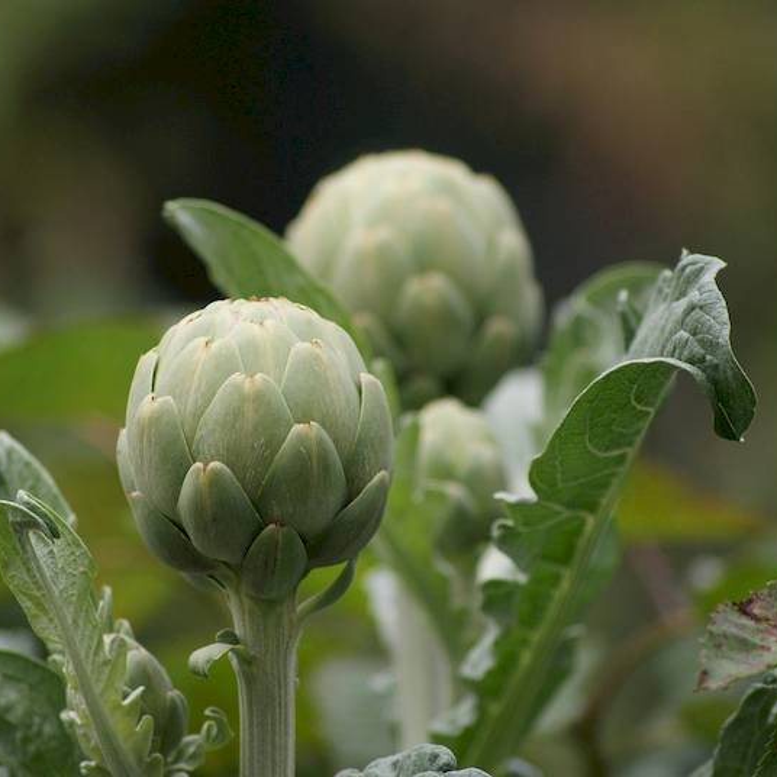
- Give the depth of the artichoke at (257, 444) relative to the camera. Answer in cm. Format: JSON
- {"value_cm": 68.8}
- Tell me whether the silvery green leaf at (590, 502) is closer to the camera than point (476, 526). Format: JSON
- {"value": true}
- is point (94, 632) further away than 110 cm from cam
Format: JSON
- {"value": false}
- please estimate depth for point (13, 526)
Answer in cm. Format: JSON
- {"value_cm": 67.9}
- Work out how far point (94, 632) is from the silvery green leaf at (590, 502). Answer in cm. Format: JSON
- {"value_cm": 17.8}
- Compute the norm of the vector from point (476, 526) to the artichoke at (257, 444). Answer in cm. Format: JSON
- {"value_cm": 22.5}
